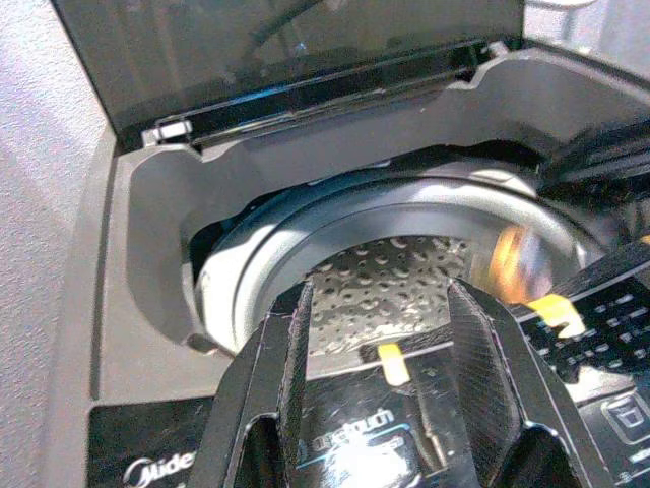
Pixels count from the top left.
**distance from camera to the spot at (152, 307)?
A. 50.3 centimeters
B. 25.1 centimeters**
B

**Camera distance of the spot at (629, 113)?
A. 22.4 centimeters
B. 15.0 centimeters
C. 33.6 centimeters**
C

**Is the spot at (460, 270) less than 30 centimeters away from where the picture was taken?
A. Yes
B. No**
B

